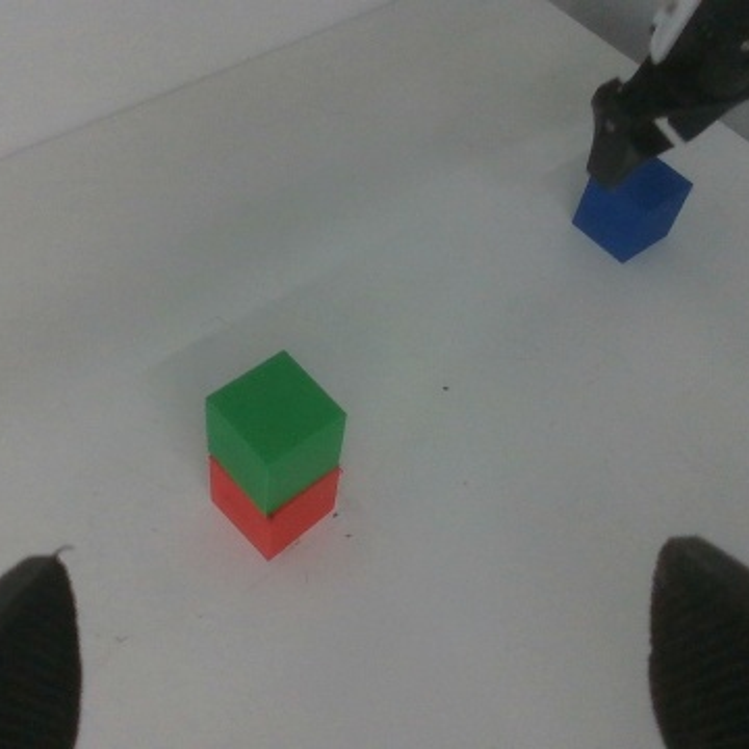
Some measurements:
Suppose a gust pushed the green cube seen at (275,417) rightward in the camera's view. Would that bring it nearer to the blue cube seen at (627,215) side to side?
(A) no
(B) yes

(B) yes

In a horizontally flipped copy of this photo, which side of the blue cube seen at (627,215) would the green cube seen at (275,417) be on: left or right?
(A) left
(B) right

(B) right

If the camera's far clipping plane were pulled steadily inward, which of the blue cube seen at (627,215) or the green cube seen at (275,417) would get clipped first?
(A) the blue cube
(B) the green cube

(A) the blue cube

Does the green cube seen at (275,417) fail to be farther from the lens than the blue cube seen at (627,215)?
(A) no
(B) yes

(B) yes

